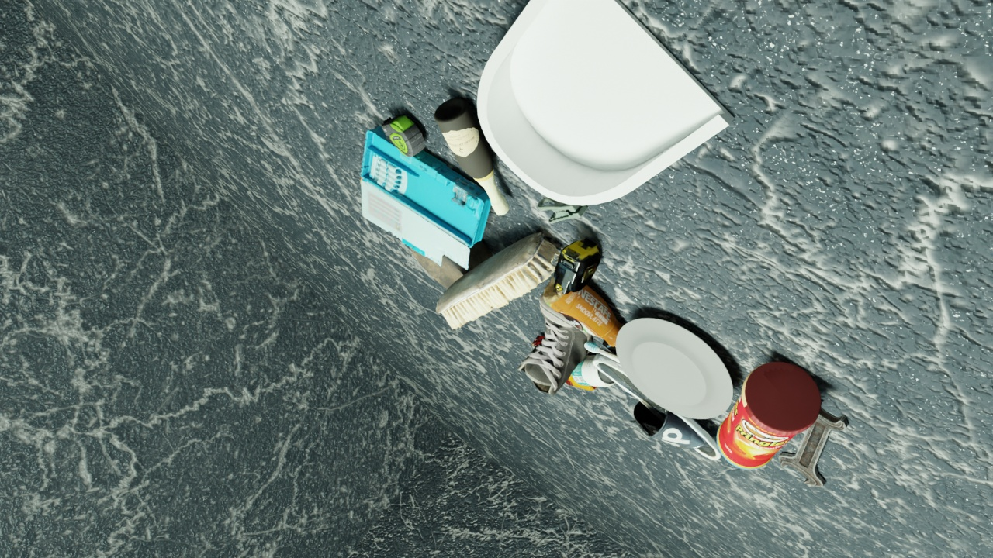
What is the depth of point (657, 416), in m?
1.134
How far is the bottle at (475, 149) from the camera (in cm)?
92.4
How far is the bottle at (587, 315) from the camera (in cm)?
105.7
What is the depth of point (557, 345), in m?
1.123
